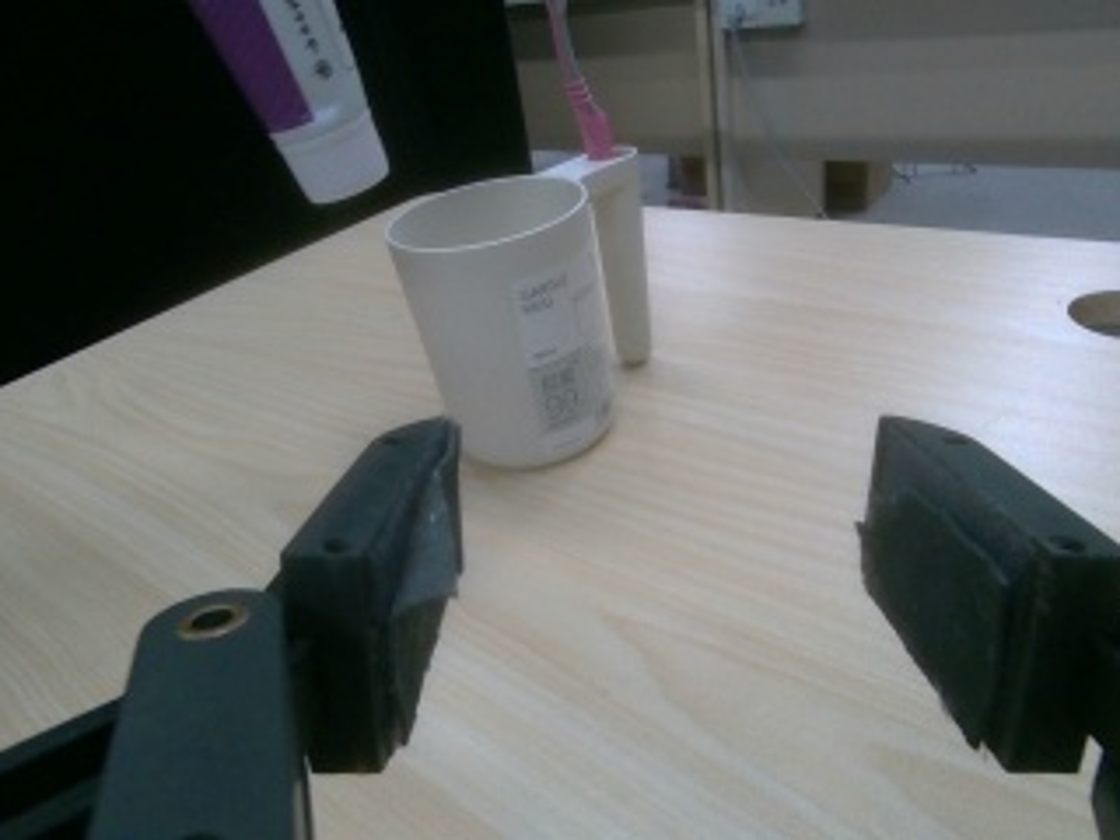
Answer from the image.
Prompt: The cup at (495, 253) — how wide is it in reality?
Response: 6.9 centimetres

